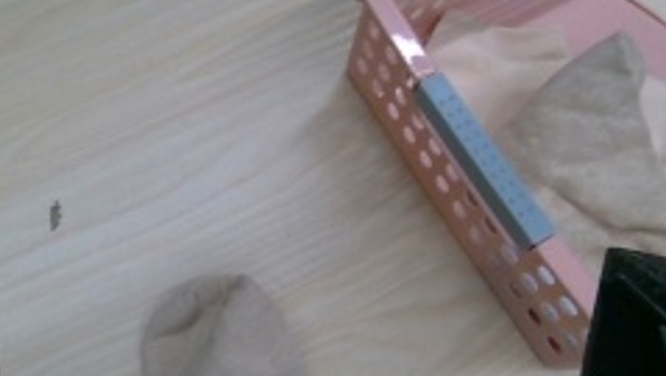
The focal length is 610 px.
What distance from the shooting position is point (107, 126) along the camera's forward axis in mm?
315

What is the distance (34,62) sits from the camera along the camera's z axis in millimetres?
321

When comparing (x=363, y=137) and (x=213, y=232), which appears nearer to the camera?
(x=213, y=232)

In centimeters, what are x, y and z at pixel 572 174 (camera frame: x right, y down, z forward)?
(11.1, -0.6, 31.0)

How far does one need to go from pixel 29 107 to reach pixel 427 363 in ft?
0.814

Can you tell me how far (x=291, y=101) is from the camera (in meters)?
0.340

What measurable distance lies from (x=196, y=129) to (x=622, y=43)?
0.206 m

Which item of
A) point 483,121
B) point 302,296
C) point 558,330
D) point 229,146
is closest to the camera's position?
point 558,330

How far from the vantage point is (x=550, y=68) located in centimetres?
36.8

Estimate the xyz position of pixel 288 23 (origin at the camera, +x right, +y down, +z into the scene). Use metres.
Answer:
(-0.027, -0.095, 0.358)

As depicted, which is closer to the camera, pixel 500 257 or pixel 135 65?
pixel 500 257

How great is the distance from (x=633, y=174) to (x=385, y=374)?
151 mm

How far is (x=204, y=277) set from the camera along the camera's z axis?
0.295 metres

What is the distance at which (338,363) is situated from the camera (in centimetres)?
29.2

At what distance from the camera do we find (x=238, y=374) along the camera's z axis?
0.251 m

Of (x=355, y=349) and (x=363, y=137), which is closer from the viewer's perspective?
(x=355, y=349)

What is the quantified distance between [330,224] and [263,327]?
0.073 metres

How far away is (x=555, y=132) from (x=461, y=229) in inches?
2.48

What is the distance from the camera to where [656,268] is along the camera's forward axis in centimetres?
8.8

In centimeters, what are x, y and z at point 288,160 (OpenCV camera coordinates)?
(-2.5, -1.5, 32.7)

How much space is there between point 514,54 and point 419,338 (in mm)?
169

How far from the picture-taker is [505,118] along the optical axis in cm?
34.9

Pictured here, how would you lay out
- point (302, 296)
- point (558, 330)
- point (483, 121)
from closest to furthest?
point (558, 330), point (302, 296), point (483, 121)
